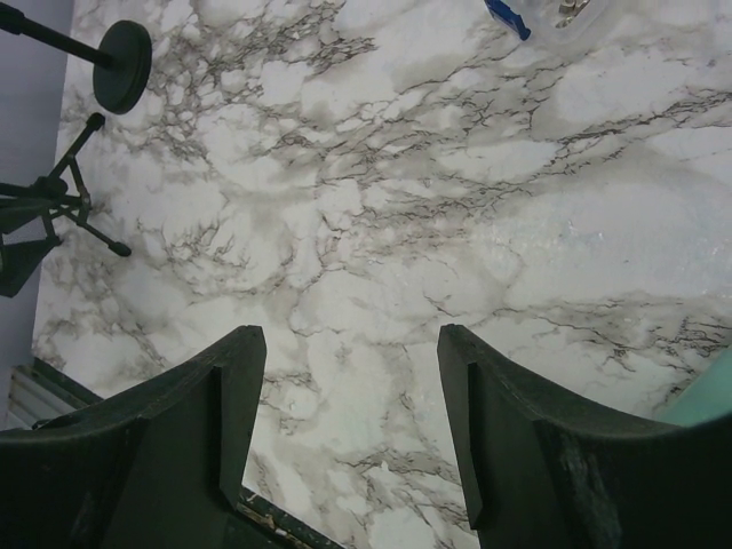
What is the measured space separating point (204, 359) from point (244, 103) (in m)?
0.370

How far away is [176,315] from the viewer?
18.19 inches

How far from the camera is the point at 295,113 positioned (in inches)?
15.09

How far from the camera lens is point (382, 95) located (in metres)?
0.334

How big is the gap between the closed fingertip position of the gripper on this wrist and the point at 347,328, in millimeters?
194

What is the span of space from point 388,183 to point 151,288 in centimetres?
31.2

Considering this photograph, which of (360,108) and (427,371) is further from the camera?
(360,108)

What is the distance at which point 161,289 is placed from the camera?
0.480m

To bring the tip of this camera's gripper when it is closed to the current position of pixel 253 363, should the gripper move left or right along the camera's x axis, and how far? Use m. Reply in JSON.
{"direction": "left", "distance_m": 0.029}

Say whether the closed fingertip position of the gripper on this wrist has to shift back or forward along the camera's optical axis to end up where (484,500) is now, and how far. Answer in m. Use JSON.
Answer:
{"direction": "back", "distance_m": 0.052}

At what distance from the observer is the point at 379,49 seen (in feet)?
1.111

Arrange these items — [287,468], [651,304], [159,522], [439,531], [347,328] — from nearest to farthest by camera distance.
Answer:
[159,522] < [651,304] < [439,531] < [347,328] < [287,468]

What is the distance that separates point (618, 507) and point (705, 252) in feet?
0.736

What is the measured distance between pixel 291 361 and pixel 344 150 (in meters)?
0.177

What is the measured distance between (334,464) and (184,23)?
0.475 meters

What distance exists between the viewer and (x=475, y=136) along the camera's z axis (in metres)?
0.293

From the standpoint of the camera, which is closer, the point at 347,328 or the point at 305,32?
the point at 347,328

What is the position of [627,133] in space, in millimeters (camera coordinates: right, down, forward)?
(142, -79, 244)

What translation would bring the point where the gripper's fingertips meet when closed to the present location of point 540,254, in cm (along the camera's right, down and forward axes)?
(10.8, -3.3, 11.7)

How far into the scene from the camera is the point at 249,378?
0.132 metres

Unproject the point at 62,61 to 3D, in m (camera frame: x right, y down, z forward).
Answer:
(-0.462, -0.325, 0.667)

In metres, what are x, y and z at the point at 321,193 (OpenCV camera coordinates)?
(-0.038, -0.067, 0.362)

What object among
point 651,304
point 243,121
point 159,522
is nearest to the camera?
point 159,522

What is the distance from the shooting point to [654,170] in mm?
236

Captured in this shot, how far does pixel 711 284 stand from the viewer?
8.66 inches

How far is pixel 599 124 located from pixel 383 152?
0.144 meters

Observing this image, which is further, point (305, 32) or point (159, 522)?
point (305, 32)
